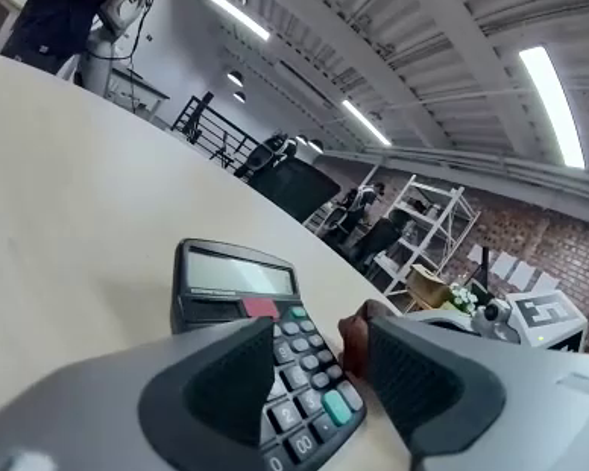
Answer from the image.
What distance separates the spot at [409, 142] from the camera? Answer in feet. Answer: 13.1 feet
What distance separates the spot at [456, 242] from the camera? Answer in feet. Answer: 8.7 feet
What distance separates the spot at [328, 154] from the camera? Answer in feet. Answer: 17.7 feet
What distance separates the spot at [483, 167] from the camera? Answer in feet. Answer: 8.4 feet
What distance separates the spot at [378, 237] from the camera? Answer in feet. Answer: 7.6 feet
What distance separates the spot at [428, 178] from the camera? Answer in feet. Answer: 12.0 feet
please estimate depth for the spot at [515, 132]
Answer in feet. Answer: 5.6 feet
